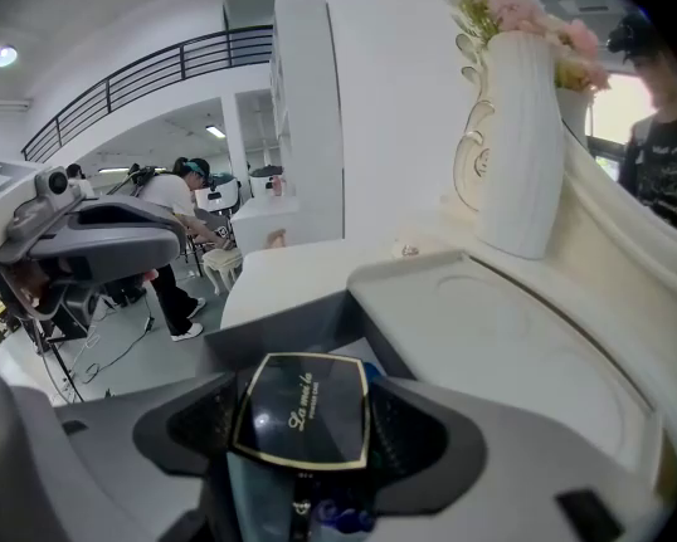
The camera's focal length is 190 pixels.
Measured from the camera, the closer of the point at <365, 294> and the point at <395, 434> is the point at <395, 434>.
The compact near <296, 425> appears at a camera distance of 2.7 inches.
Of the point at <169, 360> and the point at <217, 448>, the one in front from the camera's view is the point at <217, 448>.
